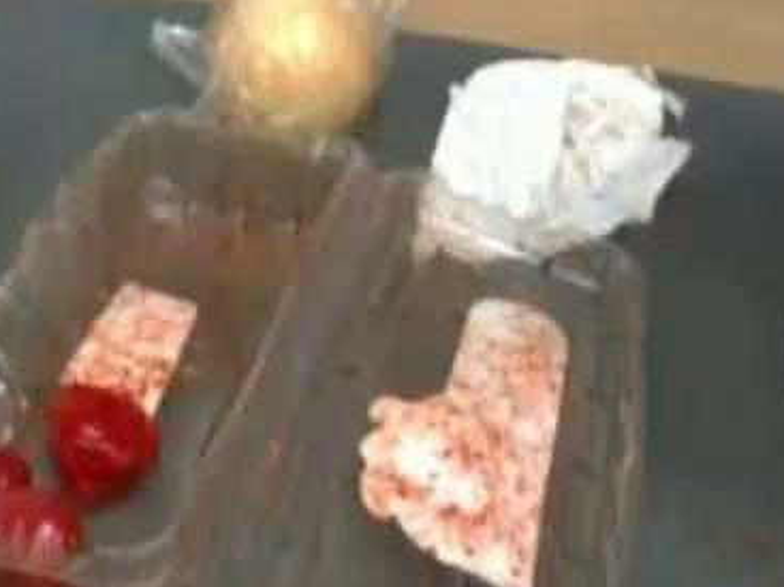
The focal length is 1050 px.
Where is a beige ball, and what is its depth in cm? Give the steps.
Location: (295, 45)
Edges: (210, 37), (383, 46)
Apparent size = sqrt((383 - 210)^2 + (46 - 37)^2) = 173 px
Real size: about 7.8 cm
Depth = focal length * real size / apparent size = 1050 * 7.8 / 173 = 47.3 cm
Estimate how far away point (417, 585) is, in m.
0.297
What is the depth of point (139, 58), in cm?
55.6
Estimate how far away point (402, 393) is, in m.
0.350
